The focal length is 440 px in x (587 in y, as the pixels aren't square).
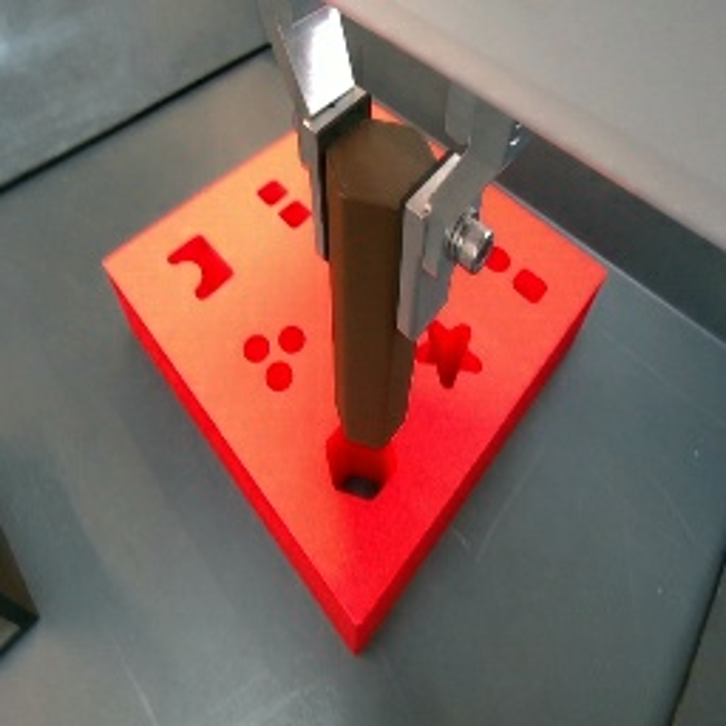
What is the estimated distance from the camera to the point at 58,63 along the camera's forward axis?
402mm

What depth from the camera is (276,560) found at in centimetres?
24.3

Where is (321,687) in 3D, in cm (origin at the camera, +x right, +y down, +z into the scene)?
(-1.6, 11.9, 21.5)

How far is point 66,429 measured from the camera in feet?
0.907

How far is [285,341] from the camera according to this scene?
255mm

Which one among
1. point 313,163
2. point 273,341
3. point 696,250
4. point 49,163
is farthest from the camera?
point 49,163

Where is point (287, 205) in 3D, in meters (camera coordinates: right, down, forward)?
(-0.046, -0.081, 0.304)

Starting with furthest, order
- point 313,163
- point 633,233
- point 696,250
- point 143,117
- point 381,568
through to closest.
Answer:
point 143,117 > point 633,233 > point 696,250 > point 381,568 > point 313,163

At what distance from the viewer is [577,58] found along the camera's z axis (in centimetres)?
6.2

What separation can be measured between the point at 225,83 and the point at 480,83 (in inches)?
18.52

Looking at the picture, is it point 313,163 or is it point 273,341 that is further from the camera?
point 273,341

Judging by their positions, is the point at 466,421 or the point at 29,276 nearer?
the point at 466,421

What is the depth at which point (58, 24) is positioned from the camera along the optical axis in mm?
403

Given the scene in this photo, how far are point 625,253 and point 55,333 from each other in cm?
43.0

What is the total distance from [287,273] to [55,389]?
0.547 feet

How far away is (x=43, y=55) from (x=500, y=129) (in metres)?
0.465

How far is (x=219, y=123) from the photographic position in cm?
43.7

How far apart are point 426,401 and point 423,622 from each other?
0.284 ft

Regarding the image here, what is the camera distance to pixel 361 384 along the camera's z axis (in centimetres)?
16.8

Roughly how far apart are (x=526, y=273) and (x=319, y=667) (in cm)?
21.1

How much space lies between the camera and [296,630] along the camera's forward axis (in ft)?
0.743

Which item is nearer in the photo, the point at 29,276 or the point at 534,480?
the point at 534,480

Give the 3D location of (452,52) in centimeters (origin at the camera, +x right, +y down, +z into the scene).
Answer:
(1.7, -4.0, 7.5)
